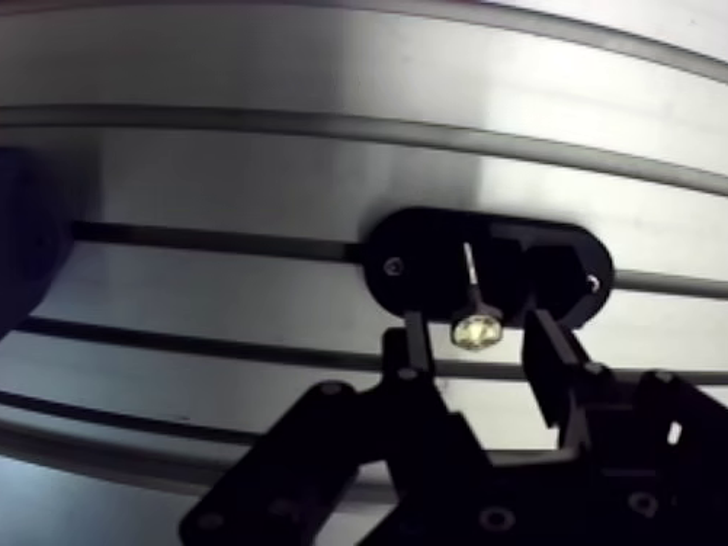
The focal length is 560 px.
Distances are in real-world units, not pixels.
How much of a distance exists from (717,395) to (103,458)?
1.093ft

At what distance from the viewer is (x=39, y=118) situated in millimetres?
206

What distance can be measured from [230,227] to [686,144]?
0.19 metres

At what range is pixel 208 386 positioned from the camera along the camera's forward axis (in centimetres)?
24.9

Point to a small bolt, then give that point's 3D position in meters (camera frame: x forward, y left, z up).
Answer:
(474, 330), at (0.183, -0.037, -0.019)

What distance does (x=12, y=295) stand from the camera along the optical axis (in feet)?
0.67

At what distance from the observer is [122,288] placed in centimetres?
23.1

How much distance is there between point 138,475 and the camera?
264mm

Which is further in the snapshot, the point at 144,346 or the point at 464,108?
the point at 144,346

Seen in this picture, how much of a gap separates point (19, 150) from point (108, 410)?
0.13m

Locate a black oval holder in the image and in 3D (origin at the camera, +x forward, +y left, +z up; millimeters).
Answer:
[413,256], at (214, -19, 6)

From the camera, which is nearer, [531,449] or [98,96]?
[98,96]

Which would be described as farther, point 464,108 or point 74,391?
point 74,391

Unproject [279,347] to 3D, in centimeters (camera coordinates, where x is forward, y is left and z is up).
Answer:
(24.7, 3.8, -3.3)

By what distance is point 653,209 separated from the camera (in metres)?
0.22

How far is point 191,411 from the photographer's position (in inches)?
10.00

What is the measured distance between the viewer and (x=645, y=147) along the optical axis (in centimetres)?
20.5

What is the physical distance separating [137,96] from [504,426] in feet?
0.72

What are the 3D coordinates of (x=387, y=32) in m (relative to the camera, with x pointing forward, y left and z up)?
(0.191, -0.008, 0.088)
